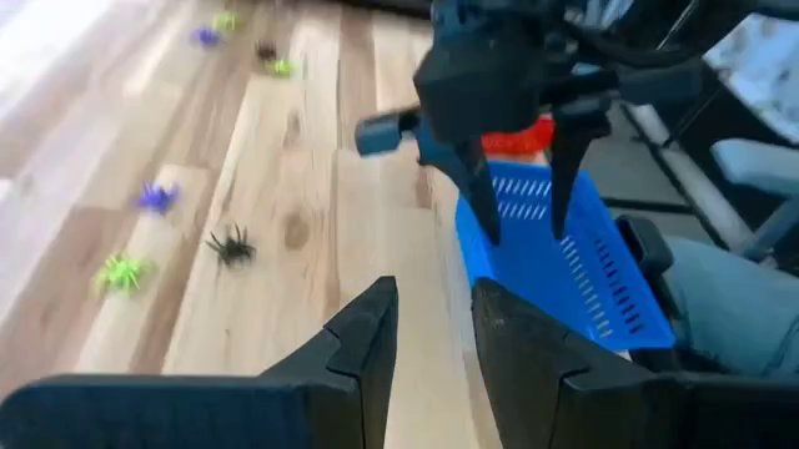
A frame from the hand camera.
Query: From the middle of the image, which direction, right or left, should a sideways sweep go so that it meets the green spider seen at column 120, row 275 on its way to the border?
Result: Left.
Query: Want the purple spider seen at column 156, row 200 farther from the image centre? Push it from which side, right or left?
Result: Right.
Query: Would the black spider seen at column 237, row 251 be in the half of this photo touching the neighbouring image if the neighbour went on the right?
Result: No.
